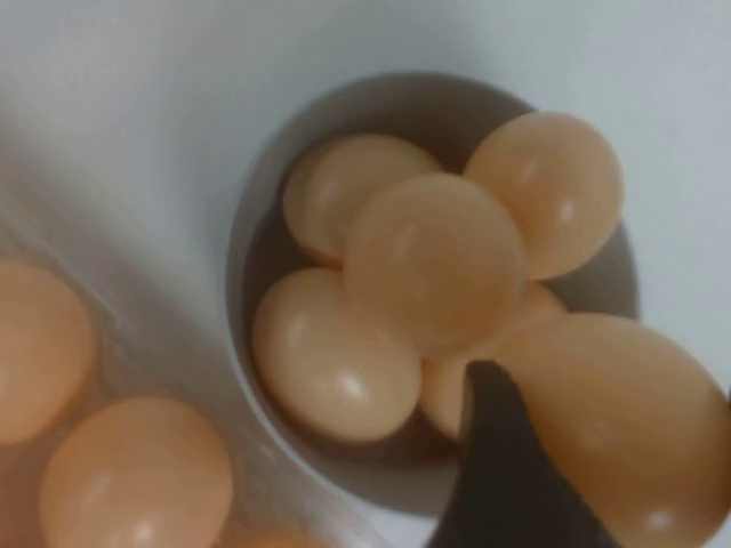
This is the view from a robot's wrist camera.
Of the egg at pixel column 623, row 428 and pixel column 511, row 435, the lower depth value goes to pixel column 511, row 435.
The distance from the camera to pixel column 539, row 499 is 73 mm.
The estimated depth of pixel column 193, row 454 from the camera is 160 mm.
